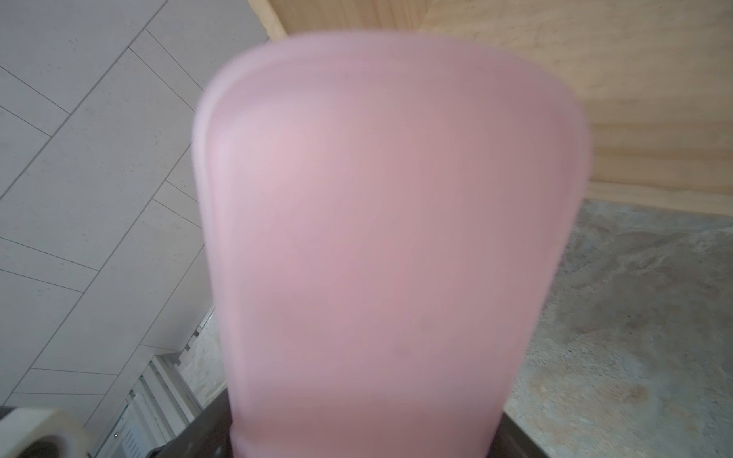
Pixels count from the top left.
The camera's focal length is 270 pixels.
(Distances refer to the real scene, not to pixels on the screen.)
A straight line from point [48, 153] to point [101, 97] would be 0.10m long.
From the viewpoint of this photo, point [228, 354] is 0.08m away.
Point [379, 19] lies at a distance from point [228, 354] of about 0.23m.
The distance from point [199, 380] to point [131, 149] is 0.38m.
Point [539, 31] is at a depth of 0.20m.
